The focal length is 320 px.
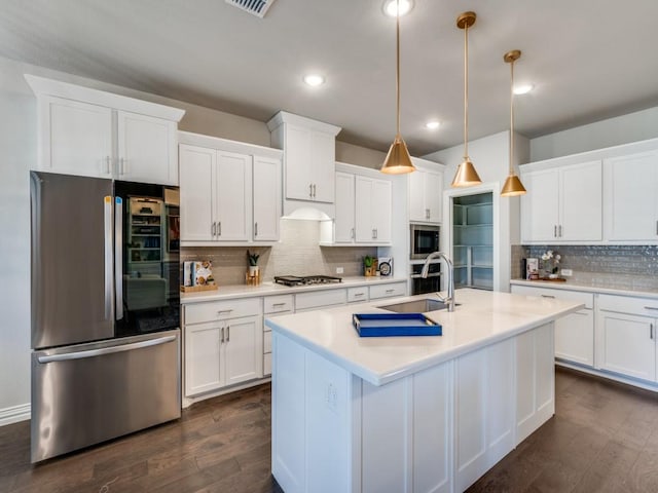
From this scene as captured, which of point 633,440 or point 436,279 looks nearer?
point 633,440

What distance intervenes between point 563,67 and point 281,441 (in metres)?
3.44

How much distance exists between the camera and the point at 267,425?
244cm

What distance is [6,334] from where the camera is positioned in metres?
2.43

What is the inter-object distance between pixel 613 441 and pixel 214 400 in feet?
10.2

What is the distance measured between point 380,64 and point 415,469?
2.69 m

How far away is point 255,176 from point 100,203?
1.45m

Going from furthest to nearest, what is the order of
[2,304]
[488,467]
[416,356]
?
1. [2,304]
2. [488,467]
3. [416,356]

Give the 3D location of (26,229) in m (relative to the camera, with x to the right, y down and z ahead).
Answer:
(-2.38, -0.13, 2.48)

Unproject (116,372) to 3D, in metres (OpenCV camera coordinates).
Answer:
(-1.50, 0.89, 2.23)

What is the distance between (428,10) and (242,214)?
2.27m

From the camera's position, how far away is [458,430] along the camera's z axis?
1695 millimetres

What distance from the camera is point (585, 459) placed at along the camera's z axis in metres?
2.05

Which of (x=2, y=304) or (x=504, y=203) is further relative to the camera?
(x=504, y=203)

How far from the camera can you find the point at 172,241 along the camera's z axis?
2453 millimetres

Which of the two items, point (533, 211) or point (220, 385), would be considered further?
point (533, 211)

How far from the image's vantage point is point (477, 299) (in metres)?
2.62

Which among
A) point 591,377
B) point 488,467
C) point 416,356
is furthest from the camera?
point 591,377

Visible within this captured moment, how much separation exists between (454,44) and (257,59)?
146 cm

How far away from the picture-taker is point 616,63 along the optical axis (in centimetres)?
248

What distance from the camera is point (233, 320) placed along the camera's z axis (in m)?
2.88

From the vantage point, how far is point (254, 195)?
10.8ft

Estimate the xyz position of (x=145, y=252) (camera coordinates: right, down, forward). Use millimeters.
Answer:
(-1364, 42, 2346)
